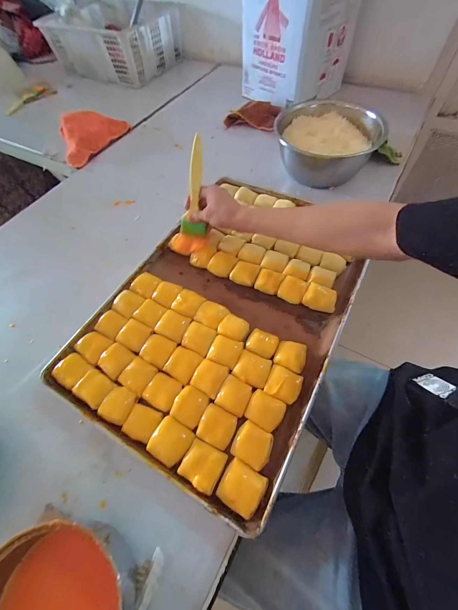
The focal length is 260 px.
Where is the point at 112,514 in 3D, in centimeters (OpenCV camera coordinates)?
(-15.2, 27.2, 34.1)

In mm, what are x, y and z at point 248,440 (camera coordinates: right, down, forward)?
(28, 189, 366)

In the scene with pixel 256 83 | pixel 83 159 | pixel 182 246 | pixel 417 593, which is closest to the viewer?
pixel 417 593

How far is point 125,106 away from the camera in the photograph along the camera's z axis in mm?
1070

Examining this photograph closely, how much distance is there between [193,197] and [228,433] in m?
0.412

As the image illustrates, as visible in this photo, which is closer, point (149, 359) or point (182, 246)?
point (149, 359)

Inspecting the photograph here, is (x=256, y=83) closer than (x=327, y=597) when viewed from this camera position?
No

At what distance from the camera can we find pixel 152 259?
1.801ft

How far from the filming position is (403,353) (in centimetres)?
100.3

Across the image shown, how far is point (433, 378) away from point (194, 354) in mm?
375

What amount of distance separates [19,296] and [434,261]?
27.66 inches

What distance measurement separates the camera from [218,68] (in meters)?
1.060

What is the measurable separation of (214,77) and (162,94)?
0.215m

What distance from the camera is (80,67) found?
0.999 meters

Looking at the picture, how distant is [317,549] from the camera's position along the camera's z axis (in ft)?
1.115

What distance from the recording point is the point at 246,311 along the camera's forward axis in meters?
0.499

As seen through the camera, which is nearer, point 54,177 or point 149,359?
point 149,359

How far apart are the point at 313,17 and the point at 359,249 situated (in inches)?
27.11

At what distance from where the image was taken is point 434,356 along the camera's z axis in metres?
0.965

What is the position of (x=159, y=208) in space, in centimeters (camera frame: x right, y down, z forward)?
(-17.8, -24.8, 67.4)

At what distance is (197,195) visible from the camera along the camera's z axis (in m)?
0.497

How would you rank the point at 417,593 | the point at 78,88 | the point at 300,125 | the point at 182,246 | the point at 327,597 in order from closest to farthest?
1. the point at 417,593
2. the point at 327,597
3. the point at 182,246
4. the point at 300,125
5. the point at 78,88

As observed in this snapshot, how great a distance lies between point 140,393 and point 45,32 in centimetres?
135.5
